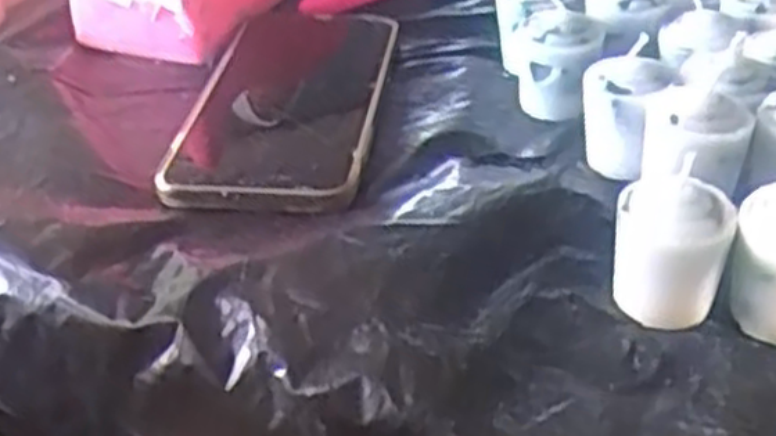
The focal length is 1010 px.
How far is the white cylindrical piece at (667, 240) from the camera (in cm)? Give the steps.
Edges: (683, 154), (683, 330)
True span ≈ 5.8 cm
Apparent span = 330 − 154 = 176 px
Distance = focal length × true span / apparent span = 1010 × 5.8 / 176 = 33.3 cm
